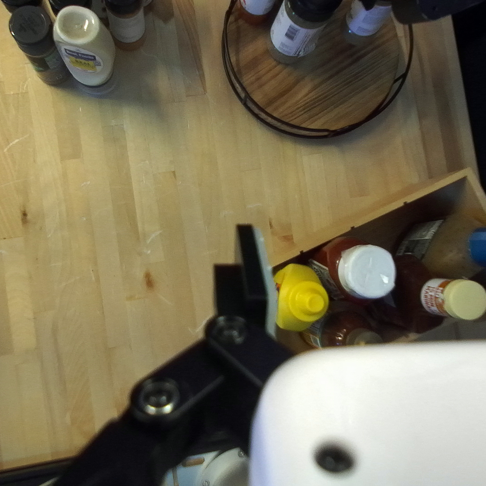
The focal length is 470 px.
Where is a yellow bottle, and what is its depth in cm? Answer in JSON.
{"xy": [302, 296], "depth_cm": 46.0}
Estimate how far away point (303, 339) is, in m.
0.556
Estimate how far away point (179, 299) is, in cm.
59.7
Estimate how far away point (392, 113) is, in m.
0.636
